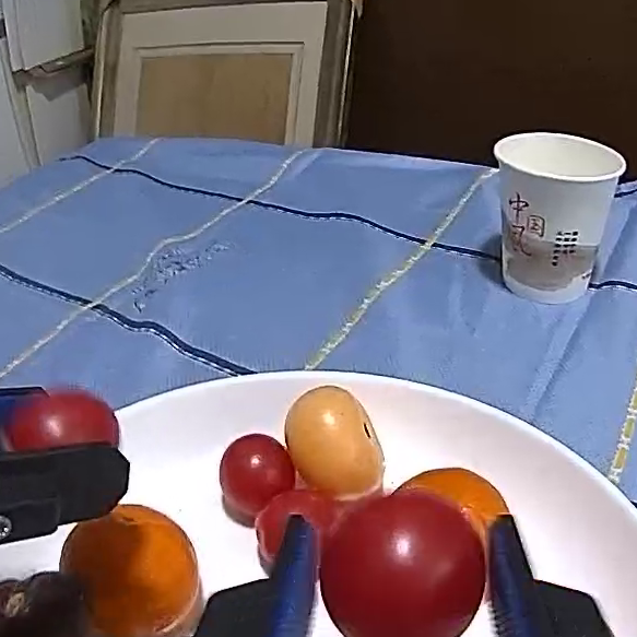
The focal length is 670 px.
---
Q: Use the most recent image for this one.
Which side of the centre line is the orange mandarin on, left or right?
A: Left.
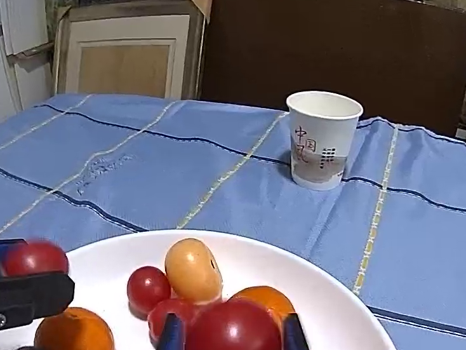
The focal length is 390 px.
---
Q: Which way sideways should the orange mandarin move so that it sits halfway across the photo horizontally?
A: Right.
